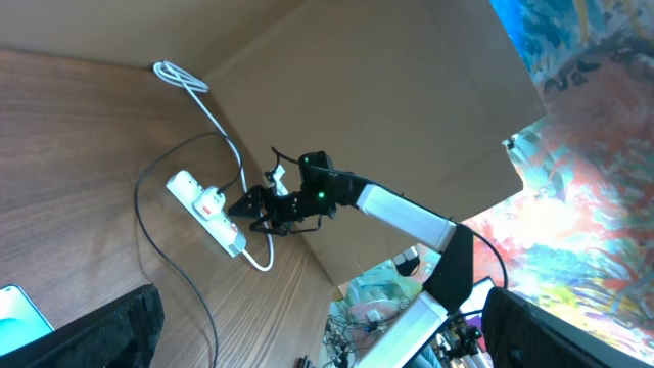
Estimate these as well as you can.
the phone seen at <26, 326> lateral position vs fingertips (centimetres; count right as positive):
-30.2
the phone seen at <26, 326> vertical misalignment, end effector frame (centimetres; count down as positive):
20.0
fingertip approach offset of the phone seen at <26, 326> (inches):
6.3
